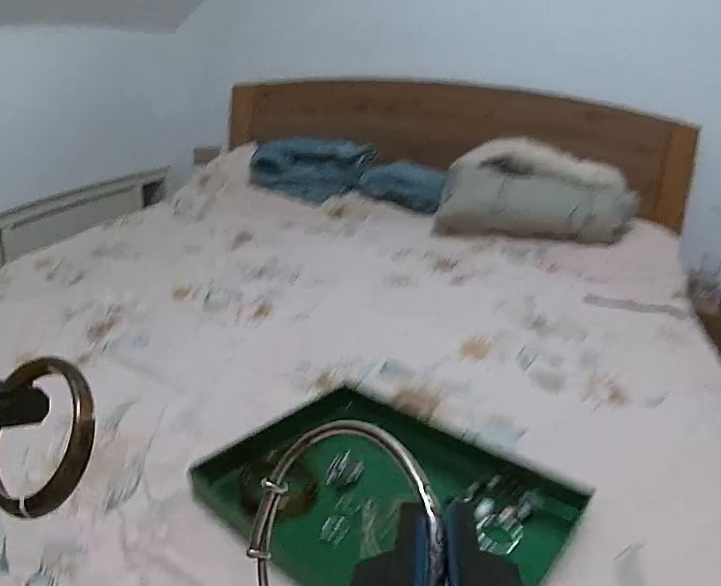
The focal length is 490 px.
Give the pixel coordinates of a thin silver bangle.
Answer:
[301,456]

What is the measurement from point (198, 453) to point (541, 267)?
3.140ft

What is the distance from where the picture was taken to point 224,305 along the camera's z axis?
85.6 cm

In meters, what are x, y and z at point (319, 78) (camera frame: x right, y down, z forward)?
(-0.195, -0.906, 1.912)

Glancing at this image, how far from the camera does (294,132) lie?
1.983m

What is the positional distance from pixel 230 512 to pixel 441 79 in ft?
5.709

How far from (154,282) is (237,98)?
1.375 metres

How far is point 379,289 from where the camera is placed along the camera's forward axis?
95.3 cm

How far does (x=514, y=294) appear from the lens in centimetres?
95.5

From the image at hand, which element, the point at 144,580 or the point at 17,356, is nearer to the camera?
the point at 144,580

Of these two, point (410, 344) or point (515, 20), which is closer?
point (410, 344)

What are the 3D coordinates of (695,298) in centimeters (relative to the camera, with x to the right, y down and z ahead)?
(110.2, -2.6, 135.1)

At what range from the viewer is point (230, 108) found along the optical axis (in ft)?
6.884

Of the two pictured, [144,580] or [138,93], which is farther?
[138,93]

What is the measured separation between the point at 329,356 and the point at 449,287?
0.391 meters

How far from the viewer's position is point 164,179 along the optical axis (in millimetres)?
2381

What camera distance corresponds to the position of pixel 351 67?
185.1 cm

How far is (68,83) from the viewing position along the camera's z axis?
1655mm
